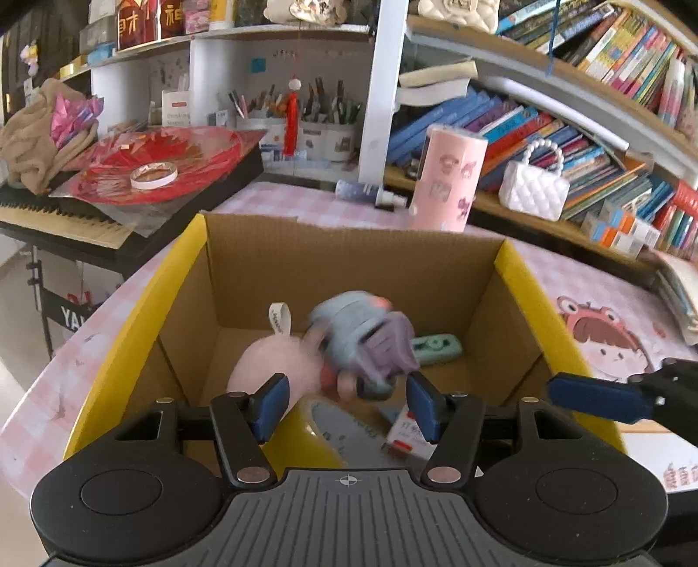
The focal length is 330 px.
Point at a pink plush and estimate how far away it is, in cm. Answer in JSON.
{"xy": [258, 362], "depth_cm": 17.6}
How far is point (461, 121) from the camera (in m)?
0.494
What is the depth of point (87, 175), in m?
0.419
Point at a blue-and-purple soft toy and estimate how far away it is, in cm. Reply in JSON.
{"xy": [362, 345], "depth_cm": 14.6}
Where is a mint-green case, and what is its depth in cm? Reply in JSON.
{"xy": [436, 349], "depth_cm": 27.3}
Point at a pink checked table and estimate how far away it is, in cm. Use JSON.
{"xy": [611, 305], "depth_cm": 40.1}
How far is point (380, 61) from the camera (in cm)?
39.1
